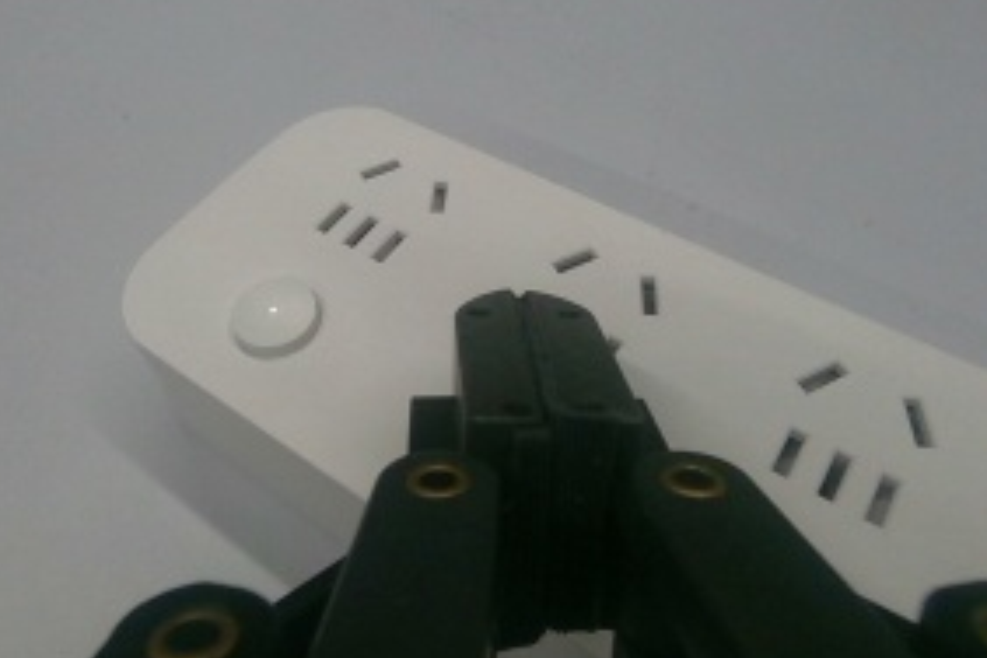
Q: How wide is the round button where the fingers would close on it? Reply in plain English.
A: Something like 15 millimetres.
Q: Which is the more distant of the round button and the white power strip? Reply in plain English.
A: The farther one is the round button.
